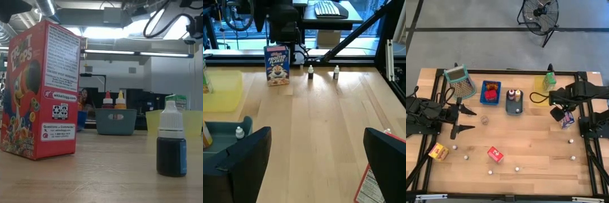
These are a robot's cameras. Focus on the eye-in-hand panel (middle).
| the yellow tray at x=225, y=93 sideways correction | 20.9 centimetres left. |
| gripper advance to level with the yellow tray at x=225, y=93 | 36.5 centimetres. |
